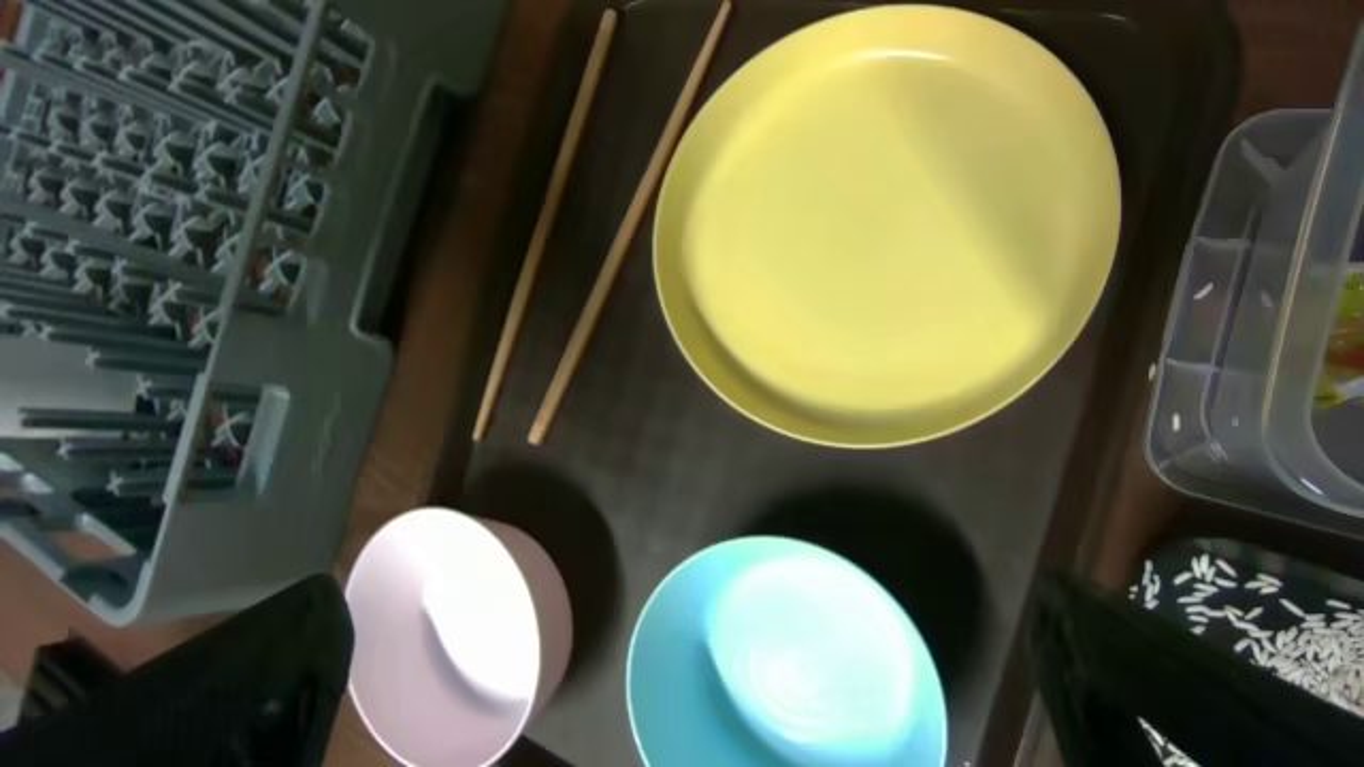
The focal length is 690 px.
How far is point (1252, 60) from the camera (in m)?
0.25
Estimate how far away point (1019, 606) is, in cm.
26.2
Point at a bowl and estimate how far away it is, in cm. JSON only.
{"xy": [778, 663], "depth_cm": 29.6}
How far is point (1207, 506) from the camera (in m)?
0.24
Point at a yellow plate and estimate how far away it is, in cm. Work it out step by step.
Location: (891, 199)
Opposite edges: (719, 393), (1055, 57)
Apparent span = √((1055 − 719)² + (393 − 57)²) = 475 px
Physical span ≈ 18.4 cm
Distance from the camera = focal length × physical span ÷ apparent span = 690 × 18.4 ÷ 475 = 26.7 cm
